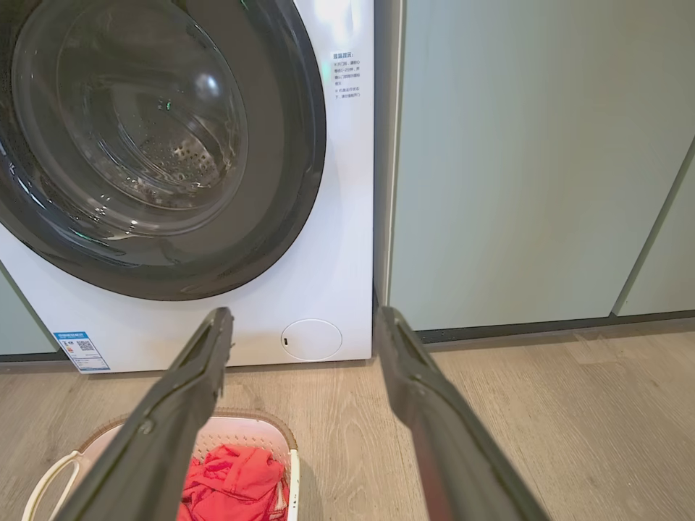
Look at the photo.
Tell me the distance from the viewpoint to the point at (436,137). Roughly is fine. Around 48 centimeters
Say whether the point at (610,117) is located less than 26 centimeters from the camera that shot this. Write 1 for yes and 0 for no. 0
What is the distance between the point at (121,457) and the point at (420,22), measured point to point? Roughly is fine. Around 48 centimeters
